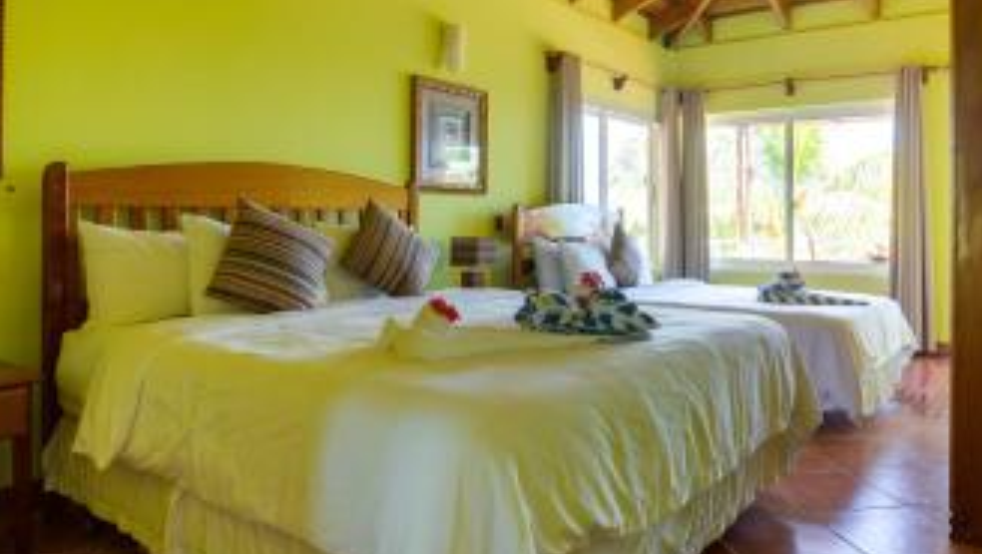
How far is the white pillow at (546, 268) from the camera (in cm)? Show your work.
Edges: (544, 238), (550, 291)
True span ≈ 32.9 cm
Apparent span = √((550 - 544)² + (291 - 238)²) = 53 px
Focal length ≈ 740 px
Depth = focal length · true span / apparent span = 740 · 32.9 / 53 = 459.4 cm
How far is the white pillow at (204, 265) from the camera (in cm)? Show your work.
Edges: (203, 215), (214, 315)
True span ≈ 37.4 cm
Apparent span = √((214 - 203)² + (315 - 215)²) = 101 px
Depth = focal length · true span / apparent span = 740 · 37.4 / 101 = 274.0 cm
